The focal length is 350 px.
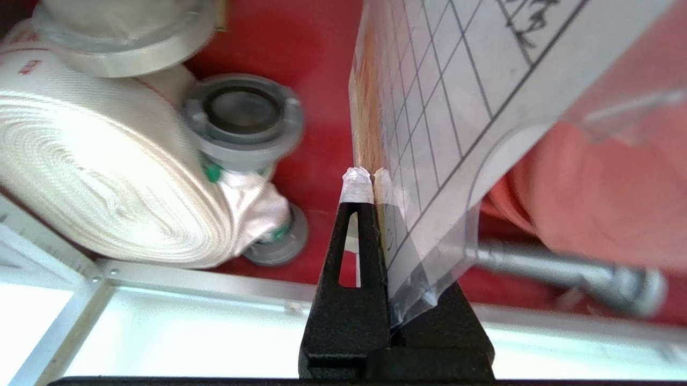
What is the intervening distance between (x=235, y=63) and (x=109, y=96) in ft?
0.377

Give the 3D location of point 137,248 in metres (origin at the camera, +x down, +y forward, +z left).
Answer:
(0.065, 0.398, 0.241)

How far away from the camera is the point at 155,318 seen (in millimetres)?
434

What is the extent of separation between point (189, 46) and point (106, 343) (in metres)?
0.390

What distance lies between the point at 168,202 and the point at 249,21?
18.1cm

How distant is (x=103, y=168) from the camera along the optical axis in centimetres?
28.4

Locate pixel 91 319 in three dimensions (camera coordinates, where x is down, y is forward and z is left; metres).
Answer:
(0.154, 0.411, 0.306)

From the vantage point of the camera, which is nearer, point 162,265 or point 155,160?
point 155,160

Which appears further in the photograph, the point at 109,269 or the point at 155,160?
the point at 109,269

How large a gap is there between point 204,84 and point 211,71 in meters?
0.022

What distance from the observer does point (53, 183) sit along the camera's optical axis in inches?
11.58

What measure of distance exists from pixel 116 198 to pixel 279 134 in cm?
16.2

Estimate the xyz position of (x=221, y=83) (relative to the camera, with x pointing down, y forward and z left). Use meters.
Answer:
(-0.107, 0.338, 0.121)

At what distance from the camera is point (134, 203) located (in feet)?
1.065

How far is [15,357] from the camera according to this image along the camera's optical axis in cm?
45.5

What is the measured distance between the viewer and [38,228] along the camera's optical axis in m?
0.348

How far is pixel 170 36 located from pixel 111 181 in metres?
0.152

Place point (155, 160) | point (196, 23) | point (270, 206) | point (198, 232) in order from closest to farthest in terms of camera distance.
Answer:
point (196, 23)
point (155, 160)
point (198, 232)
point (270, 206)

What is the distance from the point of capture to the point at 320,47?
1.047ft

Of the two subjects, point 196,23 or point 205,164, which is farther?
point 205,164

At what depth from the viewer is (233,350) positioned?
424 mm

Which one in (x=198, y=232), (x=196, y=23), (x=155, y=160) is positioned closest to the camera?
(x=196, y=23)

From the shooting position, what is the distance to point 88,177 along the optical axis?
0.954 feet
